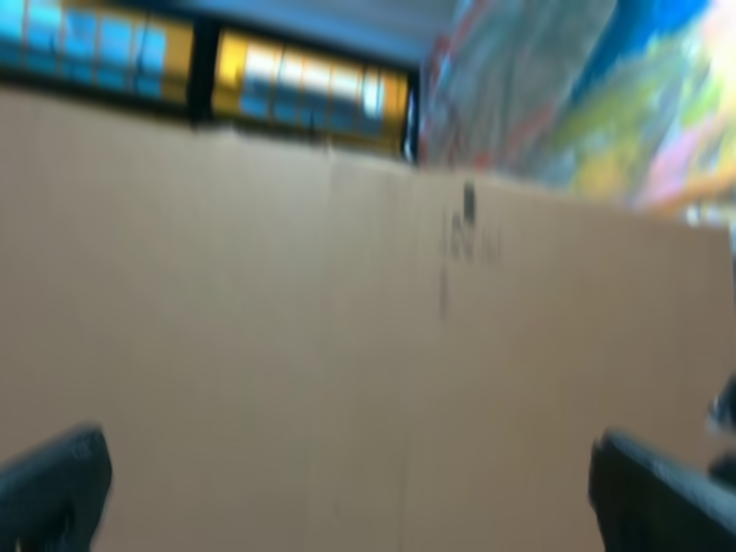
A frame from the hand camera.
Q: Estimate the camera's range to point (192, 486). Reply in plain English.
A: Around 0.618 meters.
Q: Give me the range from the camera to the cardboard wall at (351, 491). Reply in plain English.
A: Estimated at 0.684 meters.
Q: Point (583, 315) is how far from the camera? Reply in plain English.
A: About 0.863 meters.
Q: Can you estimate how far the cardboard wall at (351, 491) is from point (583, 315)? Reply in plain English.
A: Around 0.488 meters, point to point.
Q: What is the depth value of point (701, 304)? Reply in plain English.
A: 0.960 meters, roughly.
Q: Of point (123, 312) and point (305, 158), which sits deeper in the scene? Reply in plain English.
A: Point (305, 158) is further away.
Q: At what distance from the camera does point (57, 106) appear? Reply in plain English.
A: 0.640 meters.
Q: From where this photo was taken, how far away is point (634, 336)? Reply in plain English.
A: Roughly 0.893 meters.
